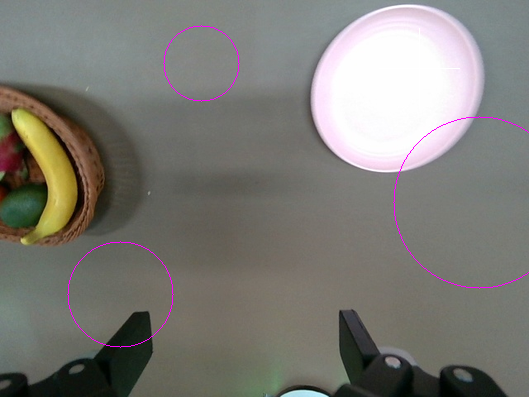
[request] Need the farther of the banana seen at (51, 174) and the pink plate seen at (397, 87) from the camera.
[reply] the banana
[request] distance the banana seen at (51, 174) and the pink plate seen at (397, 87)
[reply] 19.7 inches
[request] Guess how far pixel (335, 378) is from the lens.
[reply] 24.3 inches
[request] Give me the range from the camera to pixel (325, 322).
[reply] 22.5 inches
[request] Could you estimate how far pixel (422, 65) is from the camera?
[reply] 15.3 inches
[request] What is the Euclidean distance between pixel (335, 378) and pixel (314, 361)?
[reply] 2.3 inches
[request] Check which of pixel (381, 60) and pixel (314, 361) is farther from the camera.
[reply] pixel (314, 361)
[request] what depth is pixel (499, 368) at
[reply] 21.7 inches
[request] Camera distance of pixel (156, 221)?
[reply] 21.4 inches
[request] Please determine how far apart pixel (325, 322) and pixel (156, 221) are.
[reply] 13.7 inches
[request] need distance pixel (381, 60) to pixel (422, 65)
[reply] 2.0 inches
